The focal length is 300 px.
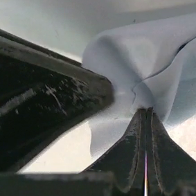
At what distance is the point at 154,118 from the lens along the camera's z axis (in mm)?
131

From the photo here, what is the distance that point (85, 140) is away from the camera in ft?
0.62

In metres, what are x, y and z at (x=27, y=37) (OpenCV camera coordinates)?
(-0.038, -0.033, 0.171)

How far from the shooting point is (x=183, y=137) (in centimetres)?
15.9

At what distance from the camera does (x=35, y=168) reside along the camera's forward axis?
222 mm

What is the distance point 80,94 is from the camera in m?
0.12

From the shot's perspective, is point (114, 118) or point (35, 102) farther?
point (114, 118)

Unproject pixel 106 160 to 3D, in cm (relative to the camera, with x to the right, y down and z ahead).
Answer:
(0.3, 1.8, 8.9)

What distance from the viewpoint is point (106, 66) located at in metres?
0.15

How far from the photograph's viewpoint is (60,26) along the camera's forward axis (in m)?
0.16

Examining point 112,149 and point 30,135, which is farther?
point 30,135

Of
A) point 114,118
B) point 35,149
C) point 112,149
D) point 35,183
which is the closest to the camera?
point 35,183

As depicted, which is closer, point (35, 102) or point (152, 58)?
point (35, 102)

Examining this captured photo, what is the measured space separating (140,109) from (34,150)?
55 mm

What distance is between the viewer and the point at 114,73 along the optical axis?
0.15 meters

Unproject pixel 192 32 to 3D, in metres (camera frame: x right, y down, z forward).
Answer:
(0.041, -0.029, 0.125)

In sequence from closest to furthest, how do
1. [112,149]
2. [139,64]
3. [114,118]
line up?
[112,149] < [139,64] < [114,118]

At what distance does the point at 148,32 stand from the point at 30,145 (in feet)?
0.23

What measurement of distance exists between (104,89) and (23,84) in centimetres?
3.6

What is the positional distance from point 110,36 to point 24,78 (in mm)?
50

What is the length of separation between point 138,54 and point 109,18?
2.3cm

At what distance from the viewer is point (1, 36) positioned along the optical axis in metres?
0.11

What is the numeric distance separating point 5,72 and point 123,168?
0.173 feet
